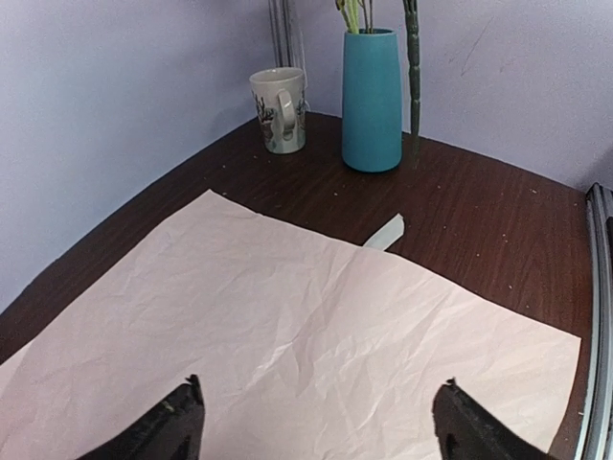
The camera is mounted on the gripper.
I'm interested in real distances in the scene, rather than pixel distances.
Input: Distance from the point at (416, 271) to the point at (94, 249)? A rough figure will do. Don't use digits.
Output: Forty-five centimetres.
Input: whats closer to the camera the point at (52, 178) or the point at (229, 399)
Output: The point at (229, 399).
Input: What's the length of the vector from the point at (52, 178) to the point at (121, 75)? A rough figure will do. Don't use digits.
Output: Twenty centimetres.
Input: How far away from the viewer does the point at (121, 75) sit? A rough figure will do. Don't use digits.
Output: Forty-one centimetres.
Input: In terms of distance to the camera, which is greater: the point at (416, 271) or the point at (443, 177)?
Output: The point at (443, 177).
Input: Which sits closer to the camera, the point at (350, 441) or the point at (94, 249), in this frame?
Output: The point at (350, 441).
